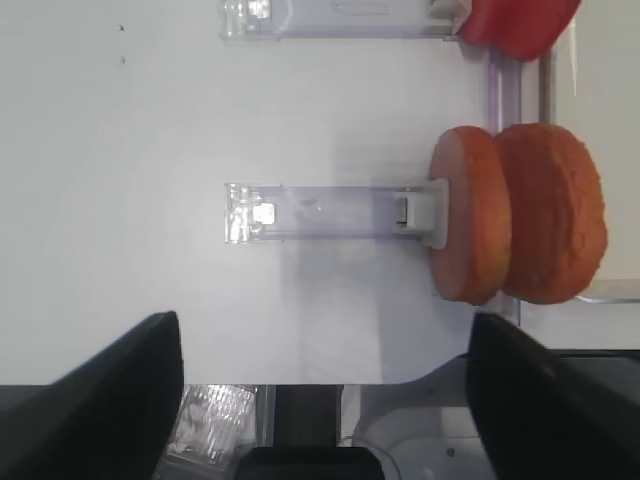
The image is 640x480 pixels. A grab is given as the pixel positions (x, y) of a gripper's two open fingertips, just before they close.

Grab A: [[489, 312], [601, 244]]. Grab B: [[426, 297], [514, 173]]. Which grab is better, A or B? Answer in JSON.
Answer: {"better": "B", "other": "slips"}

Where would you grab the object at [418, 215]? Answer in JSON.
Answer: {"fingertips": [[413, 252], [525, 183]]}

